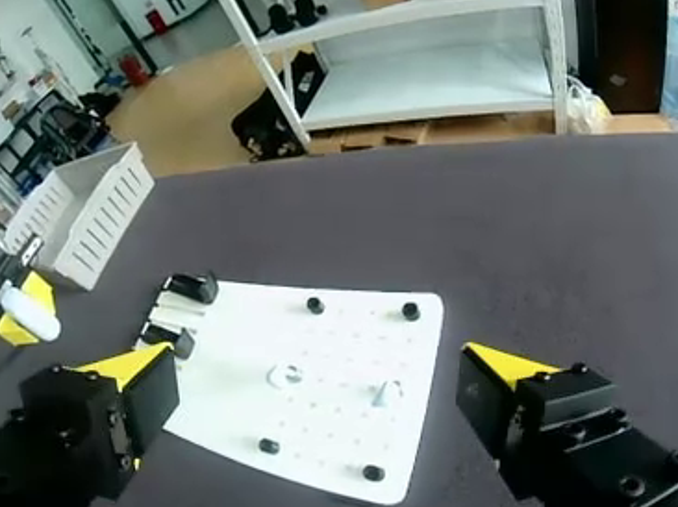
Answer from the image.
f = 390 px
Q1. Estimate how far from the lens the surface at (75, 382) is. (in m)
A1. Around 0.069 meters

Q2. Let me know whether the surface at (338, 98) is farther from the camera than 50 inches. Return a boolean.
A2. True

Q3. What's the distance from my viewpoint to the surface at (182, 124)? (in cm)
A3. Around 260.2 centimeters

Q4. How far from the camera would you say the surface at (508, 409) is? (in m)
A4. Around 0.082 meters

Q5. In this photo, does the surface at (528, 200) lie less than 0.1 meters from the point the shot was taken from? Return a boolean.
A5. False

